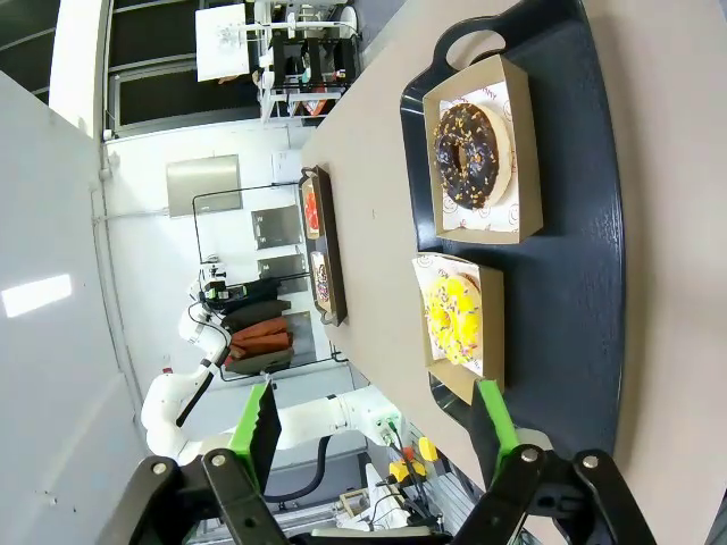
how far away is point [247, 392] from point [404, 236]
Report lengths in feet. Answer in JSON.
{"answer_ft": 13.8}

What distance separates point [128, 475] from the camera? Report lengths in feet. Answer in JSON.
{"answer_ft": 10.4}

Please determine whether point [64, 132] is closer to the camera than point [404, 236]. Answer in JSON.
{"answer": false}

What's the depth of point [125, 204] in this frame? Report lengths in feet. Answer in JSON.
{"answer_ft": 12.8}

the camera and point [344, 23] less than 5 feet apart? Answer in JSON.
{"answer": false}

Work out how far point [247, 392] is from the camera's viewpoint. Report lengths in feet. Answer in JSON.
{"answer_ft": 14.2}

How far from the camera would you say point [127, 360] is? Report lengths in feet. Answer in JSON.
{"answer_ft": 12.9}

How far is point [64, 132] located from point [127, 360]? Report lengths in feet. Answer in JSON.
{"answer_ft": 8.1}

